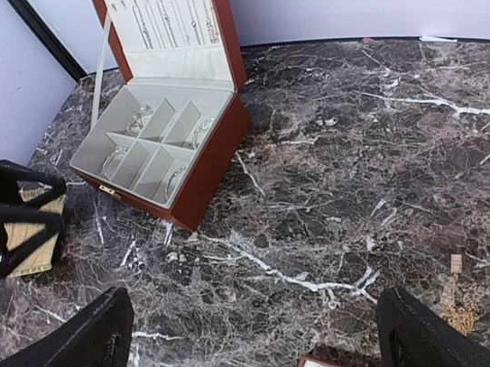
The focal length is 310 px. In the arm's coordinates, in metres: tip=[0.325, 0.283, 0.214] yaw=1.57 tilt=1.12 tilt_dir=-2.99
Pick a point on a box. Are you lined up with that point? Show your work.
Box: pixel (160, 148)
Going straight down, the gripper lands at: (320, 334)
Gap right in the image ≈ -0.184 m
Gap up in the image ≈ 0.232 m
Image right, in the arm's axes = (cos(yaw), sin(yaw)) = (cos(1.57), sin(1.57)) = (0.001, 1.000)
Image up, in the arm's axes = (-sin(yaw), cos(yaw)) = (-1.000, 0.001)
Move = gap right × image right + gap up × image up = -0.184 × (0.001, 1.000) + 0.232 × (-1.000, 0.001) = (-0.232, -0.184) m
Target = tip + move = (0.325, 0.283) + (-0.232, -0.184) = (0.093, 0.099) m
Length of the move = √((-0.232)² + (-0.184)²) = 0.296 m
Lined up (within 0.02 m)? 0.296 ≥ 0.02, so no
